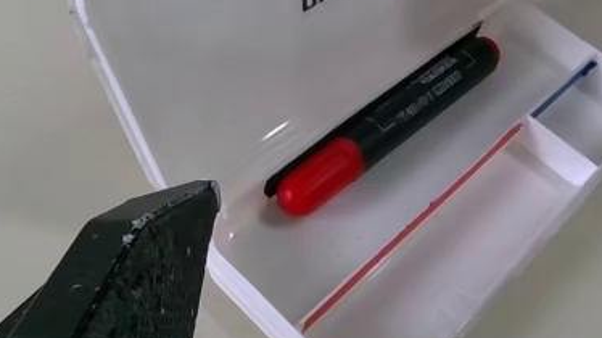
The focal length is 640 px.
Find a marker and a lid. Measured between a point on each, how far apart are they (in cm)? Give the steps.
Marker: at (404, 110), depth: about 24.6 cm
Lid: at (290, 24), depth: about 21.9 cm
Gap in the image plane: about 4.9 cm
Depth gap = 24.6 - 21.9 = 2.7 cm
Distance = sqrt(gap in the image plane^2 + depth gap^2) = sqrt(4.9^2 + 2.7^2) = 5.6 cm
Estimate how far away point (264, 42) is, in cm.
21.2
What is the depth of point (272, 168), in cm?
23.1
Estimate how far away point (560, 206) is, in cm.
25.4
